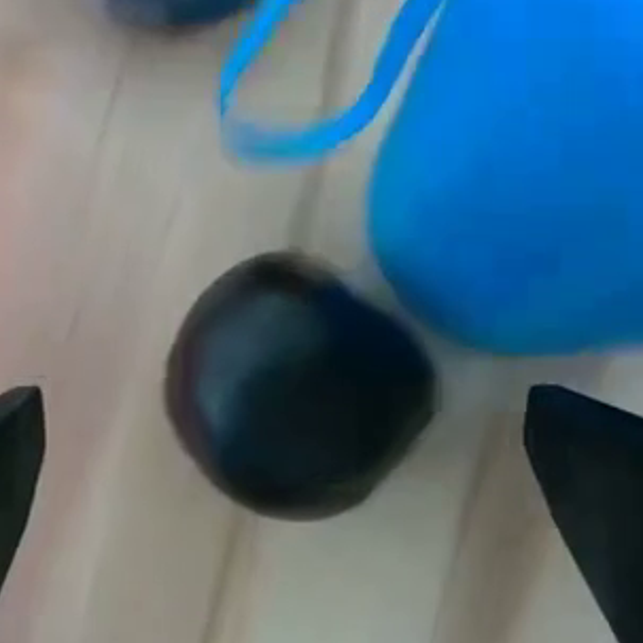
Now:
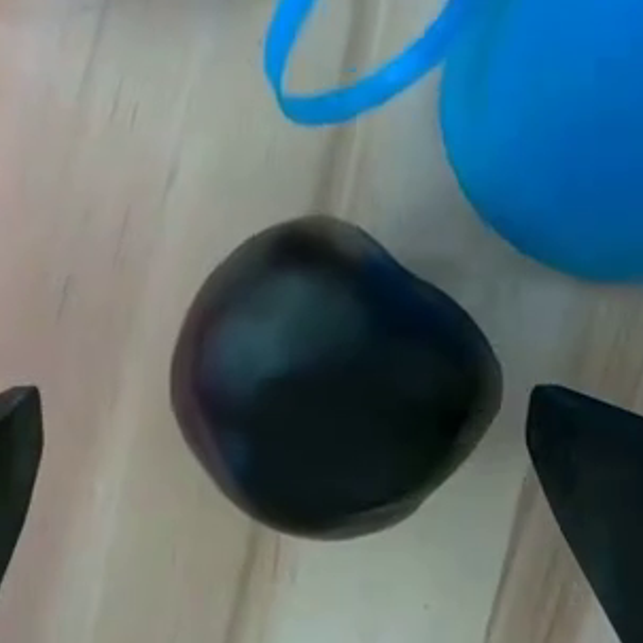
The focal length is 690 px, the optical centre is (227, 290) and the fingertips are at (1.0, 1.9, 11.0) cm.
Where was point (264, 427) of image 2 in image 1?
[244, 421]
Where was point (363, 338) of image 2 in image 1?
[329, 347]
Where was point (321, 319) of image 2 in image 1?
[293, 330]
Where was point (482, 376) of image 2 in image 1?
[422, 376]
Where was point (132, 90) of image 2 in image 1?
[137, 152]
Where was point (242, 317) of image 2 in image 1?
[226, 330]
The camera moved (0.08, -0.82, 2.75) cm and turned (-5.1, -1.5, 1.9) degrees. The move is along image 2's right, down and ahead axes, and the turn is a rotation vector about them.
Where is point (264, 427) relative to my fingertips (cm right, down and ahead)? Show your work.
Same point in image 1: (244, 421)
Lens distortion: small
Corrected for the turn = (244, 421) rotated by (5.1, 1.5, -1.9) degrees = (265, 357)
Disparity in y = 357 − 427 = -70 px
Pixels from centre = 357 − 290 = 67 px
Depth = (focal length × move down − pixels from centre × move ahead) / disparity = (690 × (-0.82) − 67 × 2.75) / (-70) = (-565.8 − 184.25) / (-70) = -750.05 / (-70) = 10.7 cm
Right of the camera = (x − centre x) × depth / focal length = (264 − 227) × 10.7 / 690 = 0.6 cm
Down from the camera = (y − centre y) × depth / focal length = (427 − 290) × 10.7 / 690 = 2.1 cm
From the fingertips = (right, down, depth) − fingertips = (0.6, 2.1, 10.7) − (1.0, 1.9, 11.0) = (-0.4, 0.2, -0.3) cm
Between the fingers? yes
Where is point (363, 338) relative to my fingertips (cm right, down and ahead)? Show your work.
Same point in image 1: (329, 347)
Lens distortion: small
Corrected for the turn = (329, 347) rotated by (5.1, 1.5, -1.9) degrees = (348, 282)
Disparity in y = 282 − 338 = -56 px
Pixels from centre = 282 − 290 = -8 px
Depth = (focal length × move down − pixels from centre × move ahead) / disparity = (690 × (-0.82) − (-8) × 2.75) / (-56) = (-565.8 − (-22)) / (-56) = -543.8 / (-56) = 9.7 cm
Right of the camera = (x − centre x) × depth / focal length = (363 − 227) × 9.7 / 690 = 1.9 cm
Down from the camera = (y − centre y) × depth / focal length = (338 − 290) × 9.7 / 690 = 0.7 cm
From the fingertips = (right, down, depth) − fingertips = (1.9, 0.7, 9.7) − (1.0, 1.9, 11.0) = (0.9, -1.2, -1.3) cm
Between the fingers? maybe
